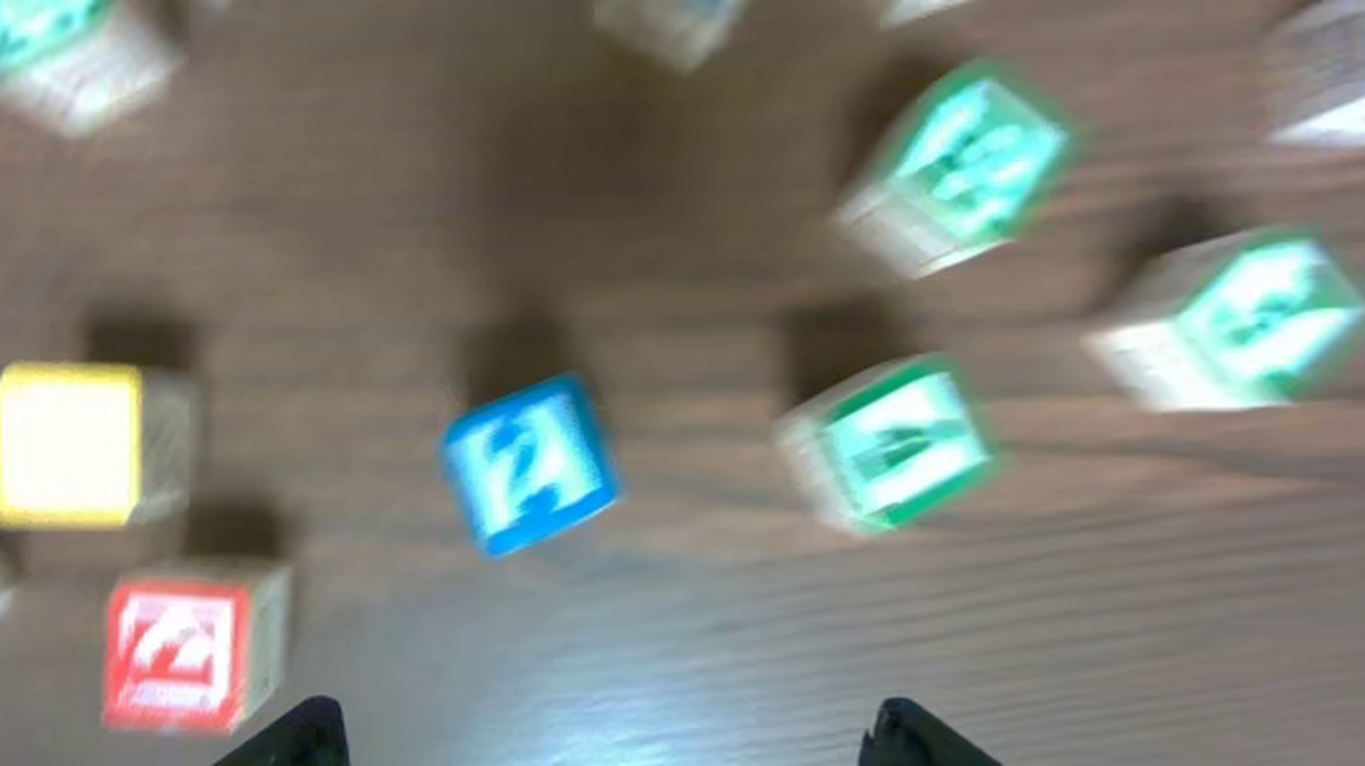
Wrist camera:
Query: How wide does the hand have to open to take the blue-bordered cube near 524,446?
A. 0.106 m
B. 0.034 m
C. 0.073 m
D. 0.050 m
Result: B.
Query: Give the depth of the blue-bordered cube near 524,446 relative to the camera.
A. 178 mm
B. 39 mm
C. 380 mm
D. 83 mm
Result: A.
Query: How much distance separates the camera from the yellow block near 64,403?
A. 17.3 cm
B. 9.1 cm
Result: A.
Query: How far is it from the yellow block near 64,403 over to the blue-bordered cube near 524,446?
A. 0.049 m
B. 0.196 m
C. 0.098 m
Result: C.
